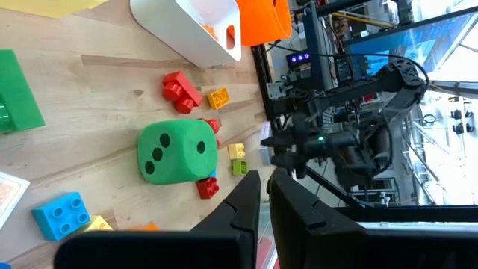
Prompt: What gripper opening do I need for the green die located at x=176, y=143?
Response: approximately 10.2 centimeters

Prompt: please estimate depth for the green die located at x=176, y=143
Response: approximately 28.6 centimeters

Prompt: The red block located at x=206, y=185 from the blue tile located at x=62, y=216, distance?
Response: approximately 22.3 centimeters

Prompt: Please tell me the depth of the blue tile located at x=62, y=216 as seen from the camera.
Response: approximately 21.4 centimeters

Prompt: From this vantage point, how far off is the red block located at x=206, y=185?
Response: approximately 41.3 centimeters

